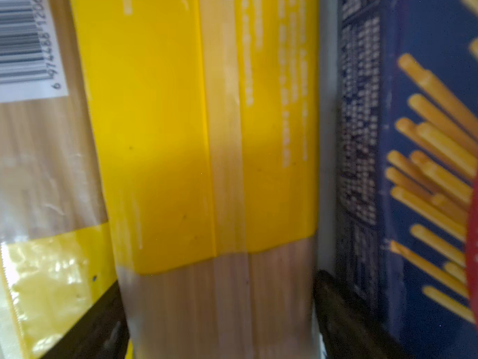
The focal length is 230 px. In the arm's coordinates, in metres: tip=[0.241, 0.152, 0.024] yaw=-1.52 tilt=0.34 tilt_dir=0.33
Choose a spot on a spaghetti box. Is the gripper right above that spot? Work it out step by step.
Spaghetti box: at (450, 132)
Spot straight below the gripper: (217, 284)
Error right in the image ≈ 0.063 m
Error up in the image ≈ 0.060 m
Image right, in the arm's axes = (cos(yaw), sin(yaw)) = (cos(-1.52), sin(-1.52)) = (0.051, -0.999)
Image up, in the arm's axes = (-sin(yaw), cos(yaw)) = (0.999, 0.051)
Move = error right * image right + error up * image up = 0.063 * (0.051, -0.999) + 0.060 * (0.999, 0.051) = (0.063, -0.060) m
Goal = tip + move = (0.241, 0.152) + (0.063, -0.060) = (0.304, 0.092) m
Length of the move = sqrt(0.063^2 + (-0.060)^2) = 0.087 m
Lined up (within 0.02 m)? 0.087 >= 0.02, so no
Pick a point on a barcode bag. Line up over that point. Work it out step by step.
Barcode bag: at (7, 231)
Spot straight below the gripper: (217, 284)
Error right in the image ≈ -0.076 m
Error up in the image ≈ 0.026 m
Image right, in the arm's axes = (cos(yaw), sin(yaw)) = (cos(-1.52), sin(-1.52)) = (0.051, -0.999)
Image up, in the arm's axes = (-sin(yaw), cos(yaw)) = (0.999, 0.051)
Move = error right * image right + error up * image up = -0.076 * (0.051, -0.999) + 0.026 * (0.999, 0.051) = (0.022, 0.077) m
Goal = tip + move = (0.241, 0.152) + (0.022, 0.077) = (0.263, 0.229) m
Length of the move = sqrt(0.022^2 + 0.077^2) = 0.080 m
Lined up already (within 0.02 m)? 0.080 >= 0.02, so no
